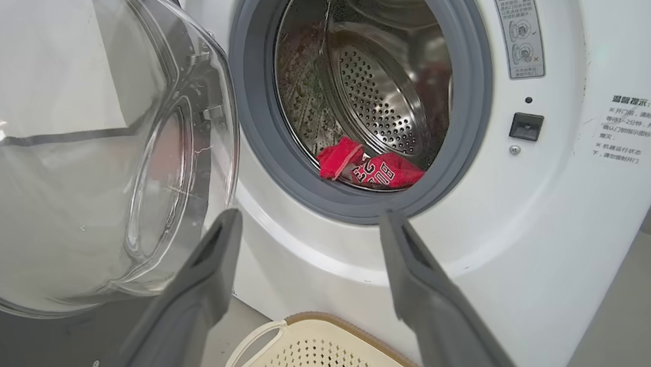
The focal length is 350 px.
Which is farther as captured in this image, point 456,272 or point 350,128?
point 350,128

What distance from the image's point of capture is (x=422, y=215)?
408mm

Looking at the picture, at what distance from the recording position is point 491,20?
11.65 inches

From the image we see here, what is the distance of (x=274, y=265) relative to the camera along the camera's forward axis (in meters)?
0.586

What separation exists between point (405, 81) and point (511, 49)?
1.476 ft

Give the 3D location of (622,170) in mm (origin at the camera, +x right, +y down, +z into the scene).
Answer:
(221, -9, 270)

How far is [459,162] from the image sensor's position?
35.4cm

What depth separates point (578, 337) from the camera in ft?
1.105

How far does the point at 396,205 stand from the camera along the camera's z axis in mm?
415

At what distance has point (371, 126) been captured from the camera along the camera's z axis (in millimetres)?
815

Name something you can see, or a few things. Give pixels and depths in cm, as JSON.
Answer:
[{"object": "grey gasket", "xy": [265, 142], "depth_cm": 51.6}]

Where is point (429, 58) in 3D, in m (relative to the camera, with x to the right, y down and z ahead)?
(0.197, -0.241, 0.692)

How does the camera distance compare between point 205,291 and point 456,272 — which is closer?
point 205,291

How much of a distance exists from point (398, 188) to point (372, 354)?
24.3 cm

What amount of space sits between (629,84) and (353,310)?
15.83 inches

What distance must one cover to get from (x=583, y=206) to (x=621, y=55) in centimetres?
11.6

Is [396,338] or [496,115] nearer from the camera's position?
[496,115]

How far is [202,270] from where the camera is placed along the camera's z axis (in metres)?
0.080
